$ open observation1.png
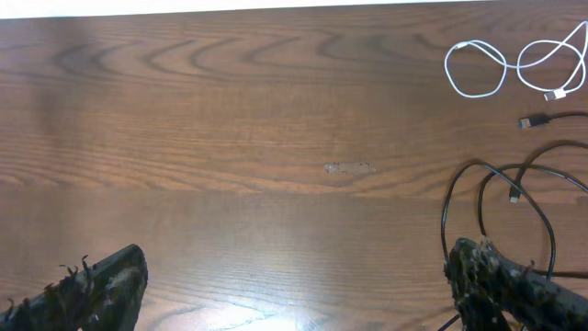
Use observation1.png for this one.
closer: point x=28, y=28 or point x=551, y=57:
Point x=551, y=57
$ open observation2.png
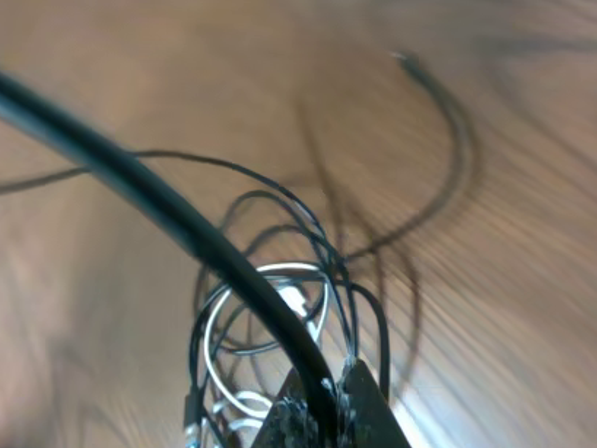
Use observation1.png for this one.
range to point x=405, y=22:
52.8 centimetres
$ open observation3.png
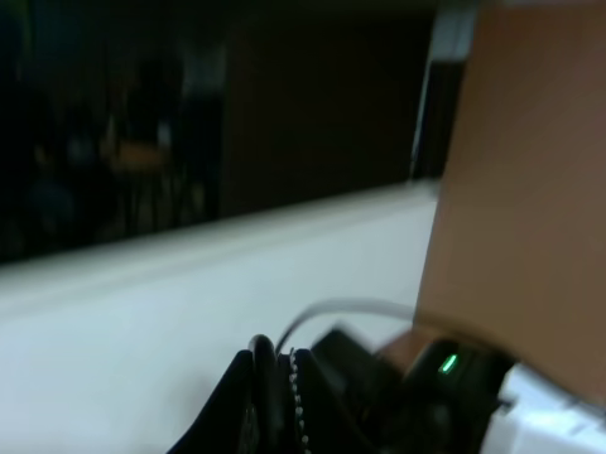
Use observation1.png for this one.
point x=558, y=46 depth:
48.8 centimetres
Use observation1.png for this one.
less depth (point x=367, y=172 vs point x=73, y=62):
Point x=367, y=172
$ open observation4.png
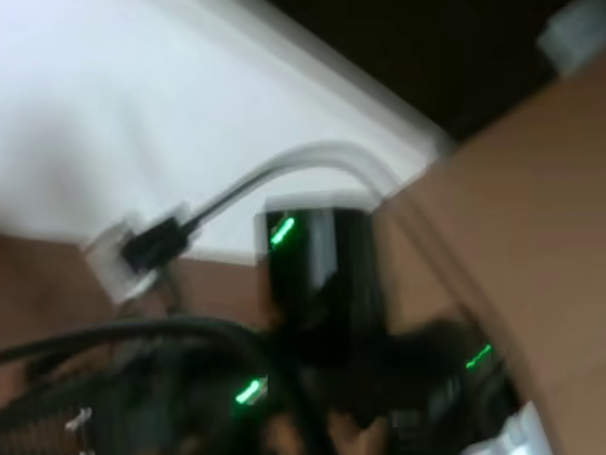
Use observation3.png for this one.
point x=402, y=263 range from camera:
95.6 centimetres
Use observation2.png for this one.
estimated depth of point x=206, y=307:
38.0 centimetres
